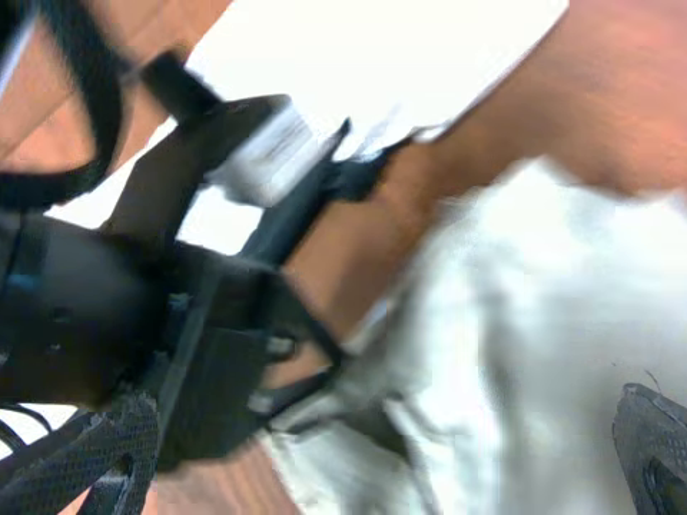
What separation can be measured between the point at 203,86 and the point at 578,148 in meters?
0.207

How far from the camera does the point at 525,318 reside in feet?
0.725

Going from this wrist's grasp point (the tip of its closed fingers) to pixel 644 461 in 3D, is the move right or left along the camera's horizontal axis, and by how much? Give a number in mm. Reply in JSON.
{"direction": "right", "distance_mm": 48}

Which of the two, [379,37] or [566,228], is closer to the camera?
[566,228]

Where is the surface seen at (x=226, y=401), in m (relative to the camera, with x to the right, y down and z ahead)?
(-0.036, 0.045, 0.148)

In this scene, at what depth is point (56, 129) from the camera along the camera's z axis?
1.855 ft

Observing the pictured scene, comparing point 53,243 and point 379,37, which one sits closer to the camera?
point 53,243

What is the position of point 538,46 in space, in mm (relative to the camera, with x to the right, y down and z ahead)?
(133, -144, 304)

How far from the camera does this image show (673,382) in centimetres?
19.4

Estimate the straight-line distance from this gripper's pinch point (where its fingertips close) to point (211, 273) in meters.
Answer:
0.065

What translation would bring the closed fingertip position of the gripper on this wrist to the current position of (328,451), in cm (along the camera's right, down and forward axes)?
(-1.5, 6.6, 14.8)

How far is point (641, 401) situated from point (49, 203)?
157 mm

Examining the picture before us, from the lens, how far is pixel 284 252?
32.5 centimetres

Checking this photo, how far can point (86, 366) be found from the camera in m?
0.134

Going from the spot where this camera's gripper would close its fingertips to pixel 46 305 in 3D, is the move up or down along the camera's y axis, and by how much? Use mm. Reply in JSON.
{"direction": "up", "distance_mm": 22}

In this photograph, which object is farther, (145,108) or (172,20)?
(172,20)

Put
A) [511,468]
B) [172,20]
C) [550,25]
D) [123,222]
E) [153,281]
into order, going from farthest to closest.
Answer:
1. [172,20]
2. [550,25]
3. [511,468]
4. [123,222]
5. [153,281]

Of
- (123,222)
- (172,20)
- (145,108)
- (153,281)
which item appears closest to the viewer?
(153,281)

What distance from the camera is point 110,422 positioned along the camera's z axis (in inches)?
3.28

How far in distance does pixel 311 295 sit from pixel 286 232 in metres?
0.050

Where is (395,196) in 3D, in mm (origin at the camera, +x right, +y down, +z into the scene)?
(35, -40, 306)

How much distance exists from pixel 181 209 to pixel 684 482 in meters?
0.141

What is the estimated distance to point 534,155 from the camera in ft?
0.895

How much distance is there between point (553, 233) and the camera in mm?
228

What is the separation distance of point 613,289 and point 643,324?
0.020 m

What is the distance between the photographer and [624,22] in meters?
0.282

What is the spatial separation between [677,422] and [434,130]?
9.98 inches
